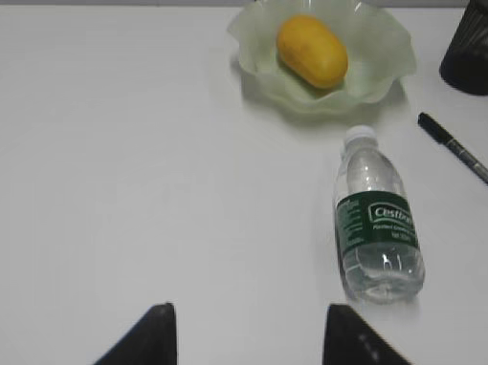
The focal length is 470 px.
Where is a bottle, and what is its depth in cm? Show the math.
Pixel: (380, 257)
Edges: (336, 223), (408, 206)
Apparent size = √((408 - 336)² + (223 - 206)²) = 74 px
Physical size ≈ 5.9 cm
Depth = focal length · physical size / apparent size = 470 · 5.9 / 74 = 37.5 cm
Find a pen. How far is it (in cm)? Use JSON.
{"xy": [427, 123], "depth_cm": 51.8}
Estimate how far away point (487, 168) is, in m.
0.482
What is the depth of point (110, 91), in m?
0.531
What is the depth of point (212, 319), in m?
0.364
